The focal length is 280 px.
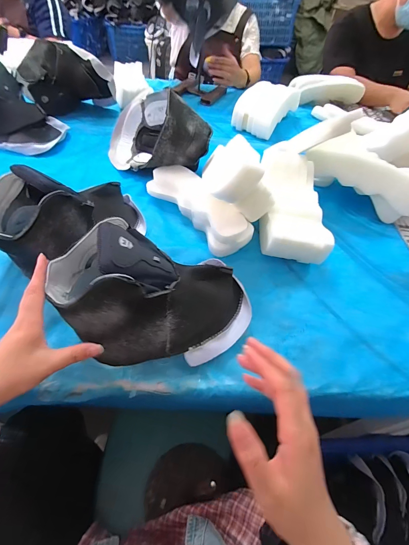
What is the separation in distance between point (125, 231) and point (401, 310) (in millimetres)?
489

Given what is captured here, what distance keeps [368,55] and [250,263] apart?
1.25 metres

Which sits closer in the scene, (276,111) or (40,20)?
(276,111)

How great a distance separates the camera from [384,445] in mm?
721

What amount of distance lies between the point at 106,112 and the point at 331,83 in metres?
0.79

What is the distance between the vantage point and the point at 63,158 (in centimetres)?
69.6

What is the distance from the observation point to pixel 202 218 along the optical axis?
55.6cm

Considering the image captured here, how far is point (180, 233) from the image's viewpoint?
0.57 meters

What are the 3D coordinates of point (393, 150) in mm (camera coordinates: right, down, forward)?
(494, -321, 737)

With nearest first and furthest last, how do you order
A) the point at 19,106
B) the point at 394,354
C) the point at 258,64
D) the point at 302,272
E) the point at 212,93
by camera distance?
the point at 394,354
the point at 302,272
the point at 19,106
the point at 212,93
the point at 258,64

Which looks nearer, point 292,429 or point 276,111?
point 292,429

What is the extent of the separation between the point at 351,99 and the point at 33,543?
1439mm

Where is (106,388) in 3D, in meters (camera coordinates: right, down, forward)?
(-0.132, 0.156, 0.379)

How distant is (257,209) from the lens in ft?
1.68

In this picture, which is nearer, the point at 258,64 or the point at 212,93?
the point at 212,93

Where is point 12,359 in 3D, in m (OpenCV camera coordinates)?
(-0.191, 0.087, 0.280)

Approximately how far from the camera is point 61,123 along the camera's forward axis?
0.78 m

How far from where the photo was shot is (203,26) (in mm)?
836

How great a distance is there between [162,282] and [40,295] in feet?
0.45

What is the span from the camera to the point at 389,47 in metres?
1.14

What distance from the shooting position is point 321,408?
1.879ft

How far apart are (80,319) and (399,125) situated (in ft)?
2.86

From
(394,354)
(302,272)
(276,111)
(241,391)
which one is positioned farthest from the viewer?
(276,111)
